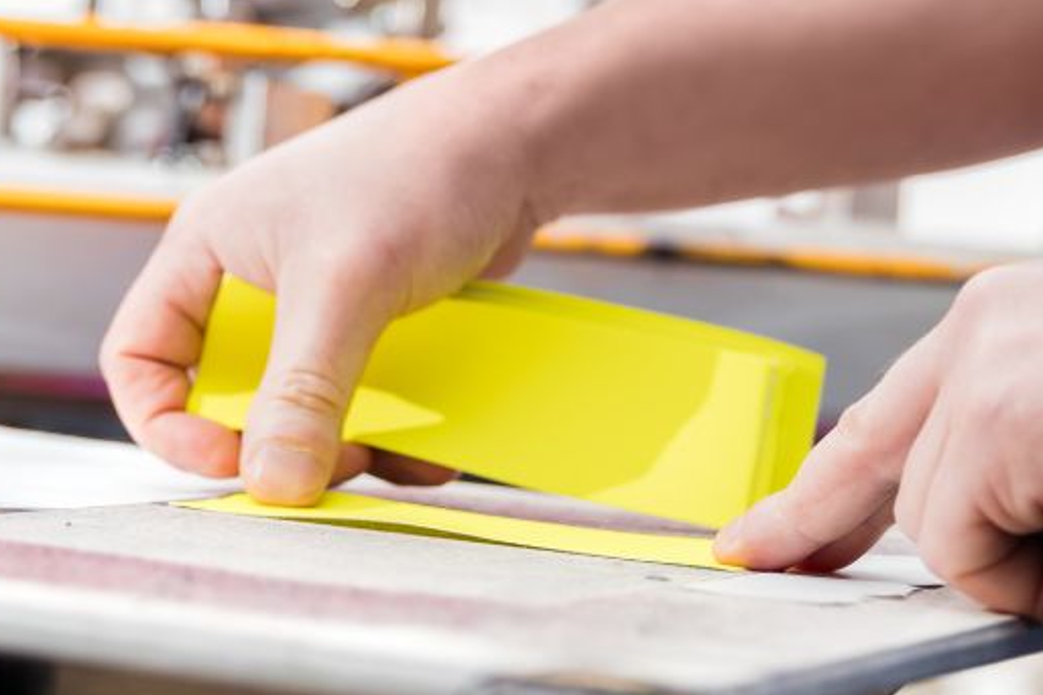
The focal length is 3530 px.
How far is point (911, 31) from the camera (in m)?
1.115
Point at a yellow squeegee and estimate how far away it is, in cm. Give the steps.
Location: (545, 411)
Edge pixels: (198, 381), (808, 435)
Span in the image = √((808 − 198)² + (435 − 381)²) = 612 px
Actual span ≈ 18.4 cm
Distance = focal length × actual span / span in the image = 3530 × 18.4 / 612 = 106.1 cm
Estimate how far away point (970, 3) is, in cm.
111.7
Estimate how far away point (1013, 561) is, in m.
0.872
